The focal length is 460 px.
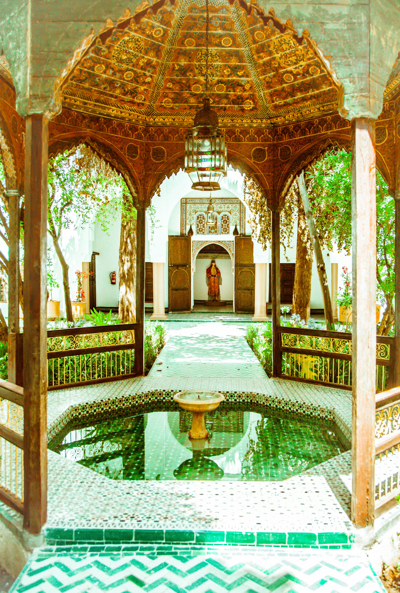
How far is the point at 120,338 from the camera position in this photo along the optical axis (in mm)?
6480

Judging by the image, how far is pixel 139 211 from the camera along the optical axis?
253 inches

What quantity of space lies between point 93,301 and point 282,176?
41.1ft

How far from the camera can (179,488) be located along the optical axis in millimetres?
3342

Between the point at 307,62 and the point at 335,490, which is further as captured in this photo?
the point at 307,62

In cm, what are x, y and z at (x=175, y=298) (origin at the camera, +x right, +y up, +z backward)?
(-87, -8, -1639)

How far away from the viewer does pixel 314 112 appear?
221 inches

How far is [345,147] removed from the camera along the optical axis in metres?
5.63

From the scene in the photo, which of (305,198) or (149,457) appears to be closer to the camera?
(149,457)

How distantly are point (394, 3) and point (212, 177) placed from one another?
79.8 inches

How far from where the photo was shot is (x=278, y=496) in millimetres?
3205

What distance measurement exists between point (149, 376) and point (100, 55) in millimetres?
4141

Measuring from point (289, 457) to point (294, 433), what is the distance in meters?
0.64

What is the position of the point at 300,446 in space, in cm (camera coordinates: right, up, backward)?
(99, -147, -447)

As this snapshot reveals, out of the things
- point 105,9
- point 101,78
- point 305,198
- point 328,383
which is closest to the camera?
point 105,9

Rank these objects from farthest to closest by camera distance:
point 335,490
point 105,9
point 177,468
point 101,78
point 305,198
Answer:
point 305,198, point 101,78, point 177,468, point 335,490, point 105,9

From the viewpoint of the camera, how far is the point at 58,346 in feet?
19.7

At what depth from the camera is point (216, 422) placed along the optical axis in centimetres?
526

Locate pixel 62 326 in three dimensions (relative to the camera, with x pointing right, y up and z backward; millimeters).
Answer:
(-2806, -608, -9289)

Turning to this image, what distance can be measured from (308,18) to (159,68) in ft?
8.59

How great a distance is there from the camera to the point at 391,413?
3.07 m

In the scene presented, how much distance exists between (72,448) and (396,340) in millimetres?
3672
